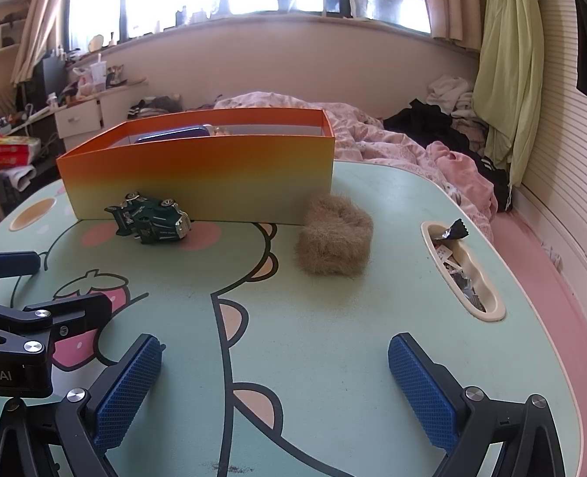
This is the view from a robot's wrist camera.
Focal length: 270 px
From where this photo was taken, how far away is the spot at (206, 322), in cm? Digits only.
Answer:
12.5
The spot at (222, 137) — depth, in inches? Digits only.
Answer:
6.3
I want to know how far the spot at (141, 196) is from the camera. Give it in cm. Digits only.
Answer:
17.8
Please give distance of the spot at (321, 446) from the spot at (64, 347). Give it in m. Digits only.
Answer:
0.137
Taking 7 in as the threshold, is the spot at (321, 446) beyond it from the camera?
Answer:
no
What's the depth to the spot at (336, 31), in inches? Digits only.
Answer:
39.8
